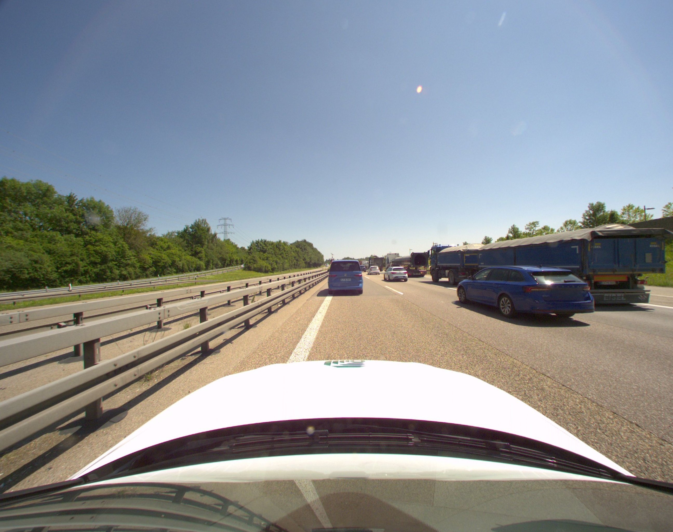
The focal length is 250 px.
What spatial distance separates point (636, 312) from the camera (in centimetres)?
737

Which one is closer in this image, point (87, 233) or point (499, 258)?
point (499, 258)

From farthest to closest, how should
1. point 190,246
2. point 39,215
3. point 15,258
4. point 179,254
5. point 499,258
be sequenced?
point 190,246
point 179,254
point 39,215
point 15,258
point 499,258

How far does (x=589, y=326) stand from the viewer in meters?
5.90

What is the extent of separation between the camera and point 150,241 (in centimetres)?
5722

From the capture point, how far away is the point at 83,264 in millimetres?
36922

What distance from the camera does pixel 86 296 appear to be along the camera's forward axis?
24259mm

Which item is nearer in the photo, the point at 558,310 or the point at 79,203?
the point at 558,310

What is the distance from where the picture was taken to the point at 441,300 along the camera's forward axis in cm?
1048

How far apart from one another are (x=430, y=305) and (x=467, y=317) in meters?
2.10

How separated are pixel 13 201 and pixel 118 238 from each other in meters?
12.3

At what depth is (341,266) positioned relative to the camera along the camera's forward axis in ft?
44.3

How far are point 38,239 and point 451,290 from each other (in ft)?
165

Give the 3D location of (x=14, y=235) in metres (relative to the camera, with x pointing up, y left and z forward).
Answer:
(3.56, 40.93, 31.57)

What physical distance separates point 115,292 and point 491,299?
34.4 meters

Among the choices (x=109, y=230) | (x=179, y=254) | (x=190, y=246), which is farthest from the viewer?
(x=190, y=246)

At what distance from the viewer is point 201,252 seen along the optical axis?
78632 mm

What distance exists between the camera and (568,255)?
9000 millimetres

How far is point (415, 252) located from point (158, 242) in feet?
196

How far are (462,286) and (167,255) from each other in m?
67.6

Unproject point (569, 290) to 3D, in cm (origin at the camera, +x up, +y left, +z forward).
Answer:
(-60, -546, 601)

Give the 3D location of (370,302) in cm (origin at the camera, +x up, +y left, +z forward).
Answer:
(-154, -120, 1044)
